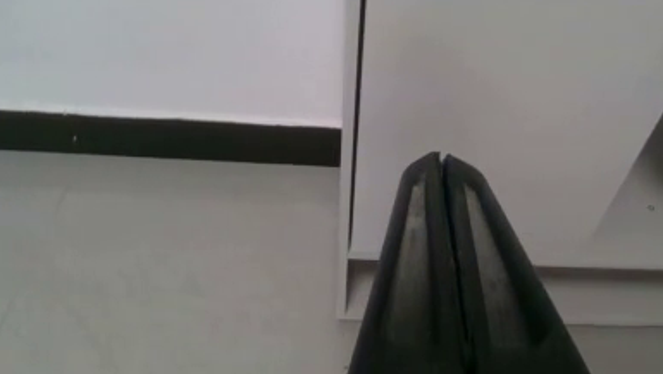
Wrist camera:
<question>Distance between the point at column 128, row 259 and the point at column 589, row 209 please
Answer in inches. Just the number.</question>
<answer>22.8</answer>
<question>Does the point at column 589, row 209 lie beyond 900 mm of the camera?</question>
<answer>no</answer>
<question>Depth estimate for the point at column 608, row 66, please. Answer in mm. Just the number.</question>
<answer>410</answer>
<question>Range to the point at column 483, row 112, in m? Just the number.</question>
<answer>0.450</answer>
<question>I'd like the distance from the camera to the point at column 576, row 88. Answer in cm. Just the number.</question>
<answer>42.7</answer>
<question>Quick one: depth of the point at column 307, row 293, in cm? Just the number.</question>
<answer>73.0</answer>
